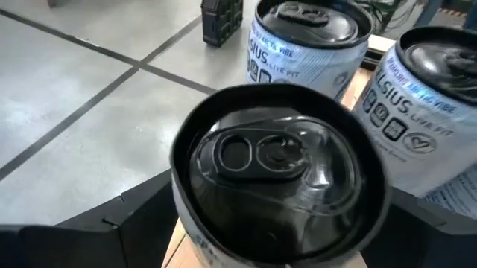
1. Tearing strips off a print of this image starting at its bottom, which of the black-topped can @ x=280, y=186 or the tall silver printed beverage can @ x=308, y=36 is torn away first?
the black-topped can
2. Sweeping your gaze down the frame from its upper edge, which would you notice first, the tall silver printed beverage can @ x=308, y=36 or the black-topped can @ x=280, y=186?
the tall silver printed beverage can
